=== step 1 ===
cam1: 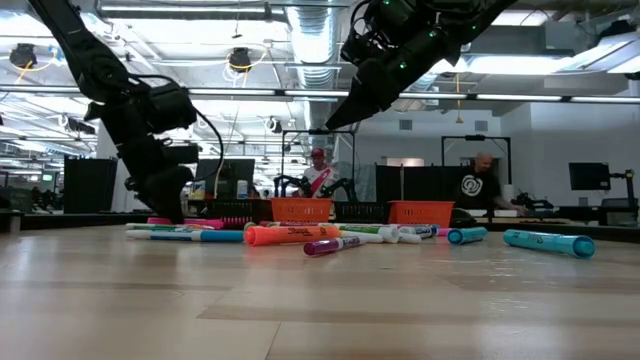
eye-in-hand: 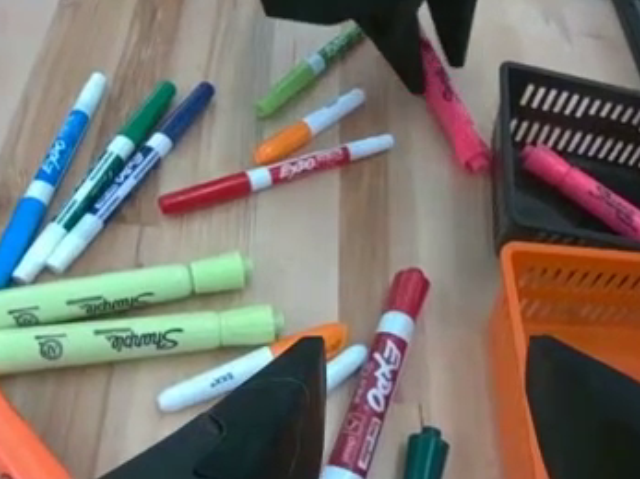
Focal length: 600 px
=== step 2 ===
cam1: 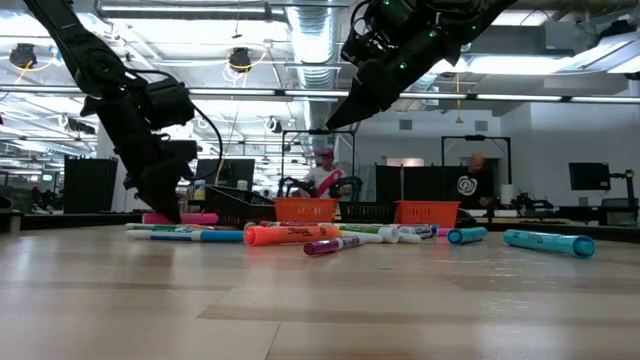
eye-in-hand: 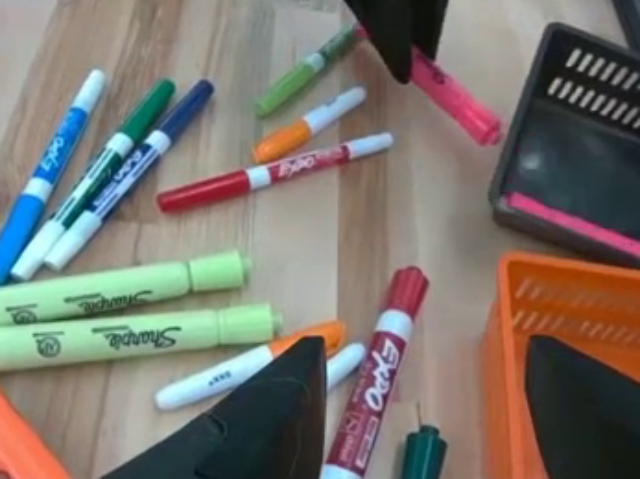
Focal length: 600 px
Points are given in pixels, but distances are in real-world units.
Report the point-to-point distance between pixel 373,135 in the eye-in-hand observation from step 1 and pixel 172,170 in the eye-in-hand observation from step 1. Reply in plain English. My estimate is 11.7 centimetres.
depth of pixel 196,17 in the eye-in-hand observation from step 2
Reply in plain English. 38.8 centimetres.
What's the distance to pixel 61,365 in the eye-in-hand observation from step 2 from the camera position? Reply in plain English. About 26.1 centimetres.
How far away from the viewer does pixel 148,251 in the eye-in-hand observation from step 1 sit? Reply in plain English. Close to 29.6 centimetres.
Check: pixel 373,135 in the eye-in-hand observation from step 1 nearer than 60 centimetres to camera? Yes.
